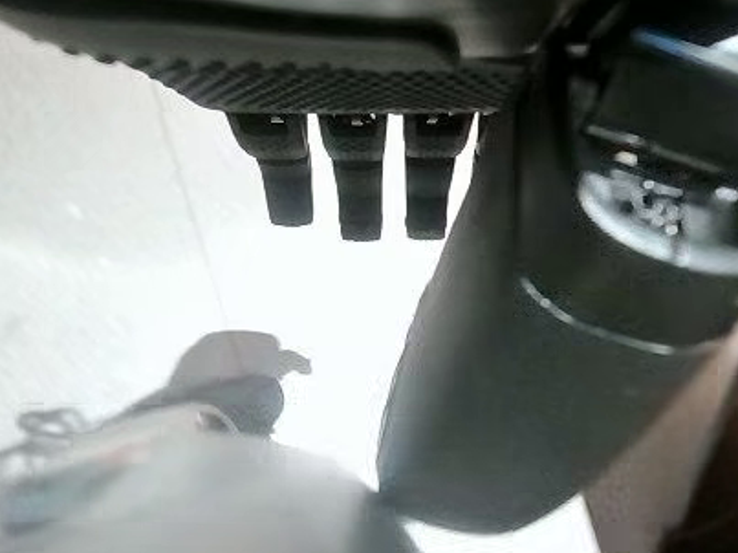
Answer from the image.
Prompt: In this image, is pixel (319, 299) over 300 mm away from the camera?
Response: yes

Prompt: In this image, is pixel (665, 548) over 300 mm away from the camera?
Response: yes

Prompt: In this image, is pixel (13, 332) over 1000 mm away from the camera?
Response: no

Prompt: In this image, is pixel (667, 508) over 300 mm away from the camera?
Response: yes

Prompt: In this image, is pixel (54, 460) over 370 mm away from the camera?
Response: yes

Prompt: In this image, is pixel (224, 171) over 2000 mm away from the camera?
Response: no

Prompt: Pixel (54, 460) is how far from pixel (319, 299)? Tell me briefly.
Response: Estimated: 294 mm.

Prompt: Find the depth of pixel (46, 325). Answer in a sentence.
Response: The camera is 619 mm from pixel (46, 325).

